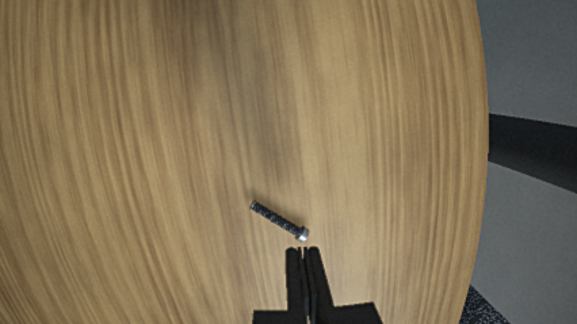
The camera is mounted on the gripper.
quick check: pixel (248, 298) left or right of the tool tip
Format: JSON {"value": "left"}
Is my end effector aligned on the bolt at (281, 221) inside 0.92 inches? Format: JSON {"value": true}
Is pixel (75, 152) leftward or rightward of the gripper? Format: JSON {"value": "left"}
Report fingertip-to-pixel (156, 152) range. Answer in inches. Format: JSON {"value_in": 4}
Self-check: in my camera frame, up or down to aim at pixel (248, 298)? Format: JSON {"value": "down"}
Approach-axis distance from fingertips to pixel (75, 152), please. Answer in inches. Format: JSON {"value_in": 1}
